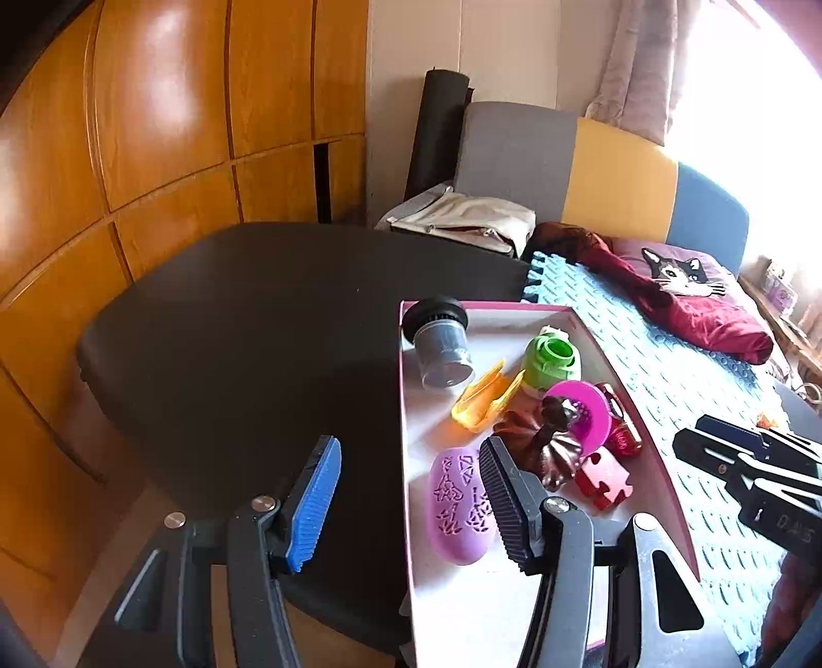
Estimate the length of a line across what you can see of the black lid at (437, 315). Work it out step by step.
Physical span ≈ 5.3 cm
Edge pixels: (402, 325), (463, 308)
Span in the image = √((463 - 402)² + (325 - 308)²) = 63 px
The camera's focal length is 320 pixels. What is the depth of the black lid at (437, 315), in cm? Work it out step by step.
Distance = focal length × physical span / span in the image = 320 × 5.3 / 63 = 26.9 cm
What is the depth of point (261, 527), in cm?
6.5
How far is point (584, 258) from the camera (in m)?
0.49
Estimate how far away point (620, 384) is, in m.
0.23
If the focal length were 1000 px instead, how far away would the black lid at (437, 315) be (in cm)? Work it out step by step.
Distance = focal length × physical span / span in the image = 1000 × 5.3 / 63 = 84.1 cm
